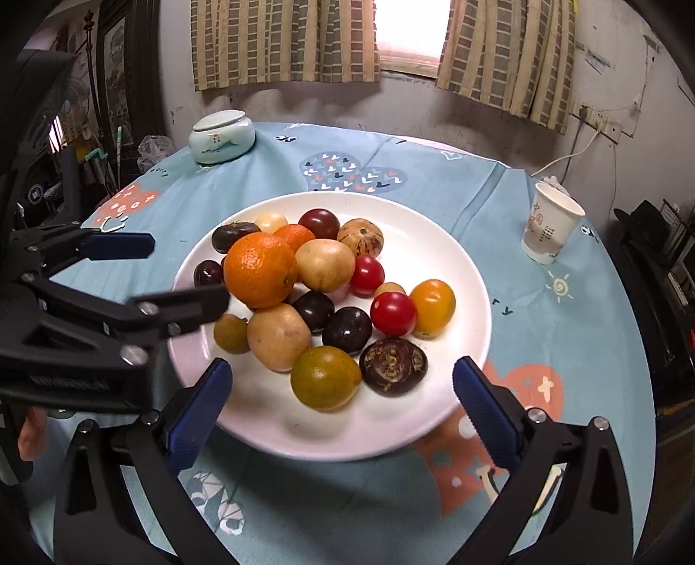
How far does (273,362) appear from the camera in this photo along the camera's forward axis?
0.159m

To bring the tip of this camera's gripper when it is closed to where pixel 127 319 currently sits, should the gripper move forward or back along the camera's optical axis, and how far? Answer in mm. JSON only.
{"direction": "back", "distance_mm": 67}

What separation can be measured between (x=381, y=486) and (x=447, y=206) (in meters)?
0.321

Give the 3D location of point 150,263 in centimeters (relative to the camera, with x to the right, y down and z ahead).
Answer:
(-22.2, -2.4, 24.9)

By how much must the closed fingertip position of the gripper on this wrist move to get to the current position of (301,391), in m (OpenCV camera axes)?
(-0.026, 0.025, 0.015)

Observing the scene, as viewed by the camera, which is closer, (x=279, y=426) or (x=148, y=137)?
(x=279, y=426)

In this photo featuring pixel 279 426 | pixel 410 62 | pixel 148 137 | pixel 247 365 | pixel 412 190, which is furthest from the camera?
pixel 148 137

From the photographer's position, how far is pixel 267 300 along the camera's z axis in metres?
0.154

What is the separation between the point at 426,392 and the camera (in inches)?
6.30

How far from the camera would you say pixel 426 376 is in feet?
0.566

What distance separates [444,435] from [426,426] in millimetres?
40

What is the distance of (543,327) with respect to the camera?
20.3 centimetres

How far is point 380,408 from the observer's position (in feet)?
0.522

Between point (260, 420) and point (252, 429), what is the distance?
1.3cm

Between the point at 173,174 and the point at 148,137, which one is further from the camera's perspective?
the point at 148,137

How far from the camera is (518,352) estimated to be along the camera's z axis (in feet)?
0.620

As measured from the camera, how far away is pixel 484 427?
0.078 m

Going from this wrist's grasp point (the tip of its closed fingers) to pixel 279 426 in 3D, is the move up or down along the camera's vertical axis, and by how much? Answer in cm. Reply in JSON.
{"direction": "down", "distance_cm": 5.0}

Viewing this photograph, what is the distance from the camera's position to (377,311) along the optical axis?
171 mm

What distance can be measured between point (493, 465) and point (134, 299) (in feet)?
0.726

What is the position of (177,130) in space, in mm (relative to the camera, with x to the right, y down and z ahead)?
(-973, -895, 1143)

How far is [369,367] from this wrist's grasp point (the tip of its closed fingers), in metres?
0.040

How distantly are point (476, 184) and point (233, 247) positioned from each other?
1.291 feet

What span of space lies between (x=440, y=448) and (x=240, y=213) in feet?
0.884

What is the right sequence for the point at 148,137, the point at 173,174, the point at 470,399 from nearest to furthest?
the point at 470,399 < the point at 173,174 < the point at 148,137

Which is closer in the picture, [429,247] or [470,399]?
[470,399]

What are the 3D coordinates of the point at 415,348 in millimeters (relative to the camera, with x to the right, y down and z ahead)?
(47, 42, 167)
